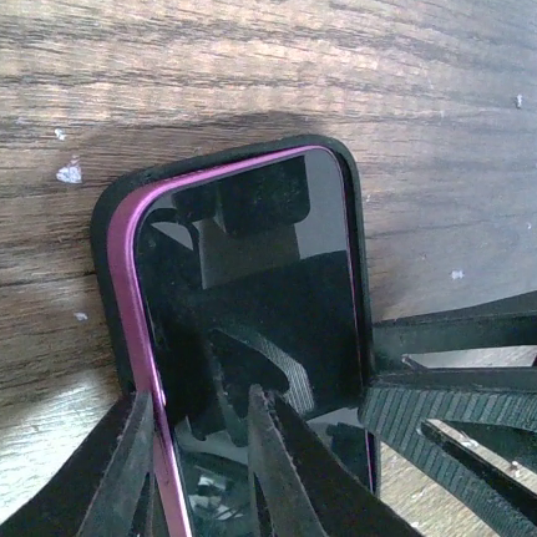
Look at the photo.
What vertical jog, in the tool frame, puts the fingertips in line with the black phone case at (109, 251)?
3.1 centimeters up

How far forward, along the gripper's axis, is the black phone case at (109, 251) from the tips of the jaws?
approx. 1.2 centimeters

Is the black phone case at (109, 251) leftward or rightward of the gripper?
left

